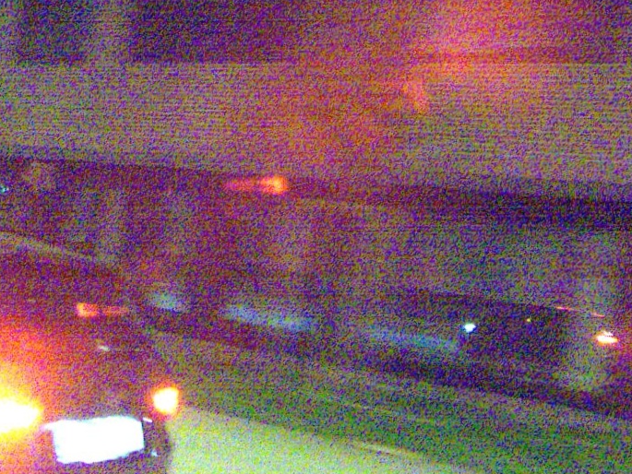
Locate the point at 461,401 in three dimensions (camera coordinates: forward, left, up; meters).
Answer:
(12.28, -1.83, -2.06)

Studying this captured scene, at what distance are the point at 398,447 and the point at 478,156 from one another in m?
4.51

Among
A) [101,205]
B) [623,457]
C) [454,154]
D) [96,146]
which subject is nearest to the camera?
[623,457]

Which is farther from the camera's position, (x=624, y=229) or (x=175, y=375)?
(x=624, y=229)

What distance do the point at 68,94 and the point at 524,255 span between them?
774 cm

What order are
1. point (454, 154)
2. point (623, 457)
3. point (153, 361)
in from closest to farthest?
point (153, 361) < point (623, 457) < point (454, 154)

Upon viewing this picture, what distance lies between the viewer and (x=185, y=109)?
542 inches

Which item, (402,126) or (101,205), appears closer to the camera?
(402,126)

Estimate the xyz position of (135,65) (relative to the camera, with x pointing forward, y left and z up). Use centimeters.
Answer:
(1419, 287, 262)

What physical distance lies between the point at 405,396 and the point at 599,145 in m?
3.60

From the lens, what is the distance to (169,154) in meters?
13.8

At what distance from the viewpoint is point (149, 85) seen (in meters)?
14.1

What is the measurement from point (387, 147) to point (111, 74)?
611cm

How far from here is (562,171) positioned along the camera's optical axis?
11.5 meters

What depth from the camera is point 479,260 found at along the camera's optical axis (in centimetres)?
1536

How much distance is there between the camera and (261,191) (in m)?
15.2

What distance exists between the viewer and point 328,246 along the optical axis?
48.2ft

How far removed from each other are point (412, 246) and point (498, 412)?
483cm

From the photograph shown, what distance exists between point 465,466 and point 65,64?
32.6ft

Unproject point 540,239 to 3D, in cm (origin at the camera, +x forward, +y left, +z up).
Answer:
(1501, -339, -4)

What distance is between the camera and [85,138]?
14596 millimetres

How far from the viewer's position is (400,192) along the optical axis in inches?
559

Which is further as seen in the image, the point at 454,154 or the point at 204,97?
the point at 204,97
